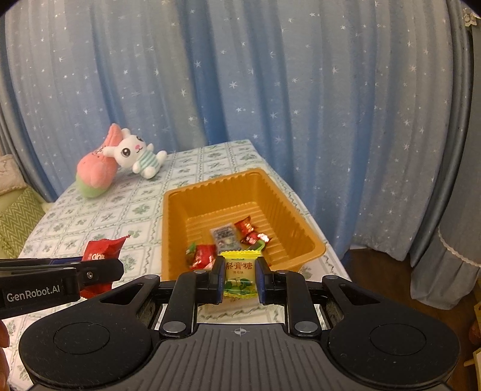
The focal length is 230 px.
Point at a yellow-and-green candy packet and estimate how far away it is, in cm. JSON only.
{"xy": [240, 275], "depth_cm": 12.9}
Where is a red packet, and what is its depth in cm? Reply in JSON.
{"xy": [102, 250], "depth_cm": 15.5}
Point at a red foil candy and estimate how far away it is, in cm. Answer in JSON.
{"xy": [202, 254], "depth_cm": 33.3}
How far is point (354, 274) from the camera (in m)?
1.10
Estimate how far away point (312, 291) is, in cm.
8.6
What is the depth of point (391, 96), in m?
0.70
